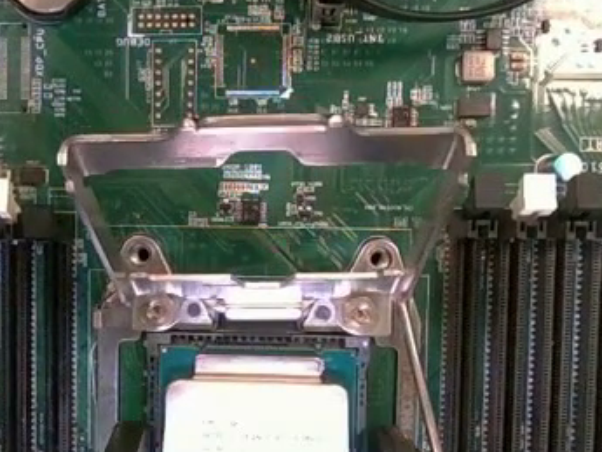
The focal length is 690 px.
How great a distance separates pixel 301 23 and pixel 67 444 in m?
0.116

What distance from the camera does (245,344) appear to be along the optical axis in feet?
0.522

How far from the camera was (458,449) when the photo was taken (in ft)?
0.541

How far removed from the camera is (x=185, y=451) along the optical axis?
154mm

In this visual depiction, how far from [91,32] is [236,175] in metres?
0.049

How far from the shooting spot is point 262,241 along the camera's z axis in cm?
16.5

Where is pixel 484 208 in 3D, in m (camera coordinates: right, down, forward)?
(0.037, -0.003, 0.149)

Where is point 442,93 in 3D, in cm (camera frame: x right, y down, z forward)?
(3.2, -3.1, 16.8)

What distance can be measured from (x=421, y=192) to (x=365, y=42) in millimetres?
38

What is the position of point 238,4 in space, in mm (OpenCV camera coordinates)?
(-15, -52, 165)

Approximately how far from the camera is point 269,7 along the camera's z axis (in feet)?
0.542

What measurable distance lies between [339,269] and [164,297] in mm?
42

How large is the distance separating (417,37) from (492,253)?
5.3 centimetres

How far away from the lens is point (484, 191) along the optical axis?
149 mm

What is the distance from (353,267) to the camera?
16.5cm

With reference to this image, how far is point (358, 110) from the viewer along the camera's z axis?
0.546ft

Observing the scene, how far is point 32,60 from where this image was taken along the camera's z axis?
0.160 m
